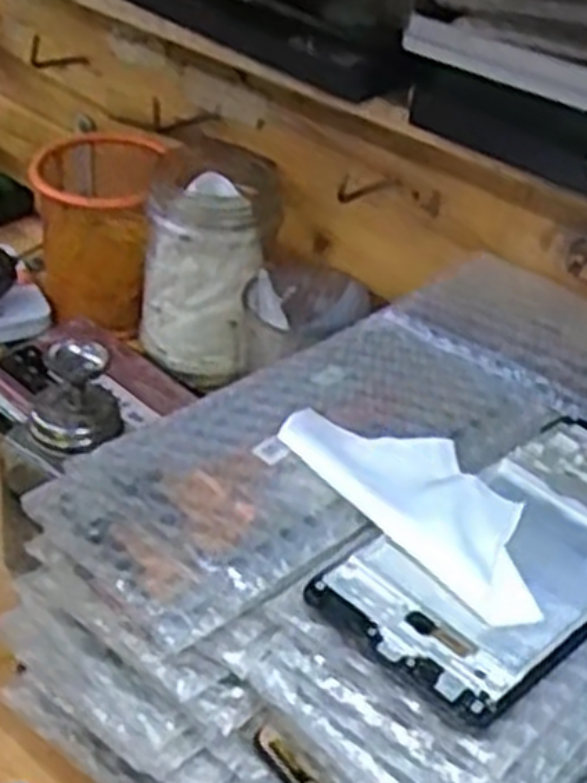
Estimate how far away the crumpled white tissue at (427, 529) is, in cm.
38.7
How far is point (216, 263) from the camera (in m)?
0.61
